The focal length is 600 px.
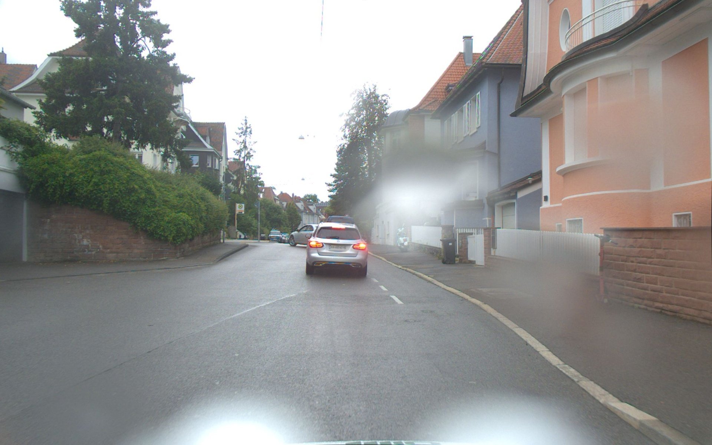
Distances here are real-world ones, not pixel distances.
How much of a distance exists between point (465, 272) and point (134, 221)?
1217cm

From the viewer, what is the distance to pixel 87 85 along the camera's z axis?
91.8ft

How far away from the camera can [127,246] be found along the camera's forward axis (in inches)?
871

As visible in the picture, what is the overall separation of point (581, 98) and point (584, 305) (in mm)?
6842

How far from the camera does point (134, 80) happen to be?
28592 millimetres

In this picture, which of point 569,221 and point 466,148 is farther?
point 466,148

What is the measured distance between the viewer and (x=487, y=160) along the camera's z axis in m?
26.1

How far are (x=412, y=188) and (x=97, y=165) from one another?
25.3 meters

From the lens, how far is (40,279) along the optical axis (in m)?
15.2

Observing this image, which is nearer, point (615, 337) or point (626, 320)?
point (615, 337)

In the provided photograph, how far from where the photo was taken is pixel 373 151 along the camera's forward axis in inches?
2071

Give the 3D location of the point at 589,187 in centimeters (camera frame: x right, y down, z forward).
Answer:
(563, -73, 1478)

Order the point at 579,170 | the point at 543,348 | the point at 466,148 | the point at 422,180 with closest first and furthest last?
1. the point at 543,348
2. the point at 579,170
3. the point at 466,148
4. the point at 422,180

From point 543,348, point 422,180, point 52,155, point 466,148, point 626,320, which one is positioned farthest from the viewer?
point 422,180

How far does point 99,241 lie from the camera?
22.1 metres

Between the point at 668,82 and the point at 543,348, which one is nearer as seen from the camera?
the point at 543,348

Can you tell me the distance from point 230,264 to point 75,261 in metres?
6.22

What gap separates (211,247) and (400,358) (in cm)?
2203

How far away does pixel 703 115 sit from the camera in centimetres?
1196

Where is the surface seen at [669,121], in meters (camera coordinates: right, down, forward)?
(6.72, -2.04, 13.10)

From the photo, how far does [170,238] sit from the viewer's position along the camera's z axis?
72.1 ft

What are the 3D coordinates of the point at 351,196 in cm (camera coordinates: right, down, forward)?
(-90, -192, 5335)

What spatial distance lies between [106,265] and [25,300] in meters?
8.31
